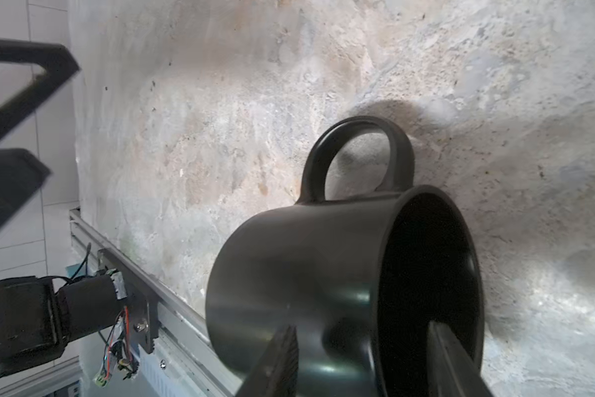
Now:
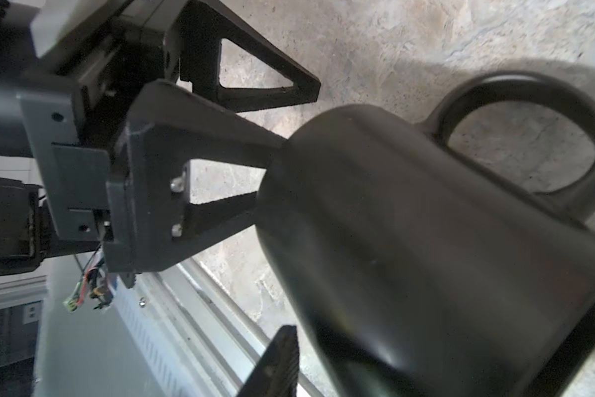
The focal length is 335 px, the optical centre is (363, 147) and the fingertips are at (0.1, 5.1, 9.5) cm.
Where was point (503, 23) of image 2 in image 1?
[395, 64]
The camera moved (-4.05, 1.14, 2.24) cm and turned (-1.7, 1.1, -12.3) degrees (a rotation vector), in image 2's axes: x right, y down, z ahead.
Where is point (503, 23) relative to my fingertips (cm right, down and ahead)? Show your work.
Same point in image 1: (395, 64)
Lens distortion: small
Corrected for the turn = (395, 64) rotated by (1.7, -1.1, 12.3) degrees = (407, 62)
Parallax in x = 407 - 503 = -96 px
Pixels from centre = 407 - 363 = 44 px
Depth = (focal length * move right - pixels from centre * move ahead) / parallax = (335 * (-4.05) - 44 * 2.24) / (-96) = (-1356.75 - 98.56) / (-96) = -1455.31 / (-96) = 15.2 cm
Right of the camera ~ 6.4 cm
Down from the camera ~ -5.3 cm
Offset = (right, down, depth) - fingertips = (6.4, -5.3, 15.2) - (0.1, 5.1, 9.5) = (6.3, -10.4, 5.7) cm
Would closing now pinch that exact spot? no
